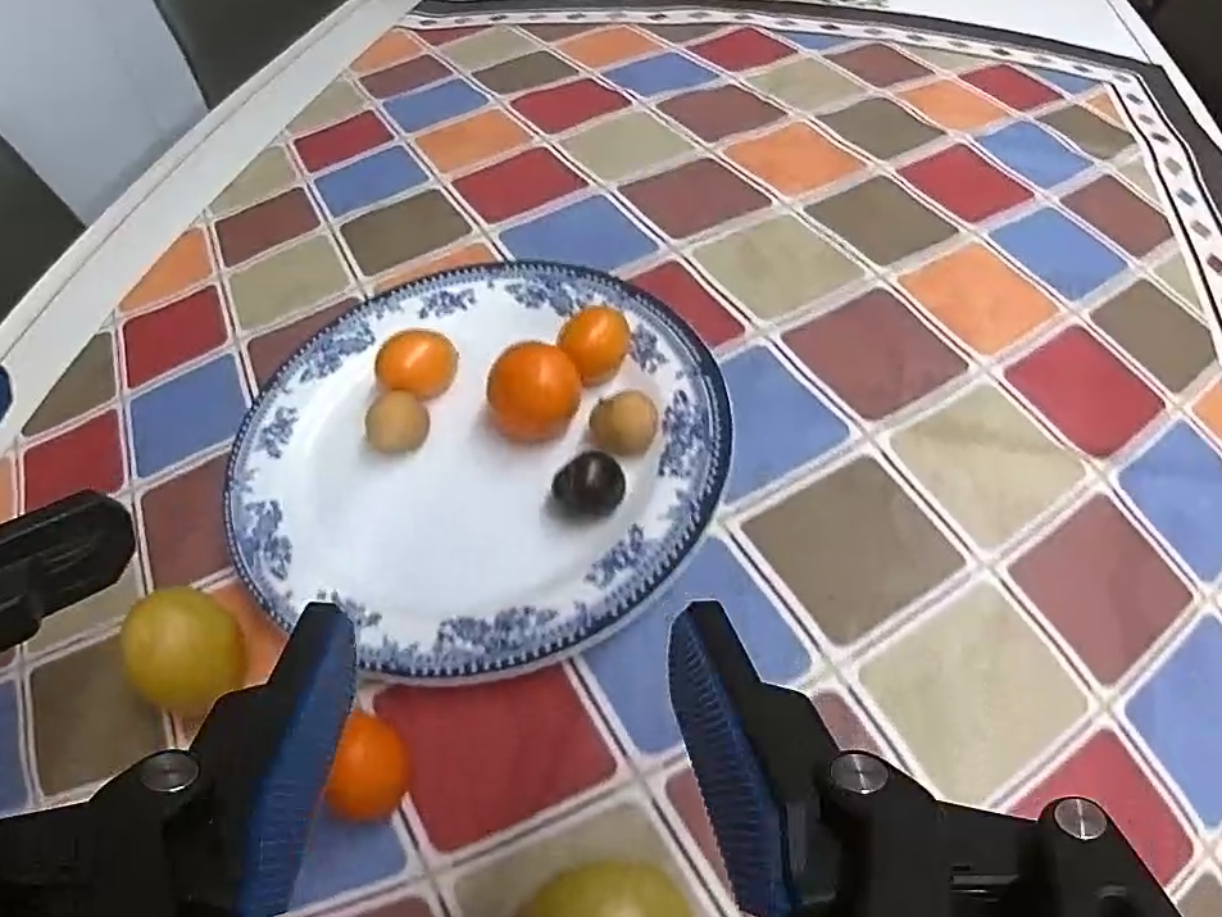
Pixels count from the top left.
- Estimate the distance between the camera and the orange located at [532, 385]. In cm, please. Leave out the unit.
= 31.2
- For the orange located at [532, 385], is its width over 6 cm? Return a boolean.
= false
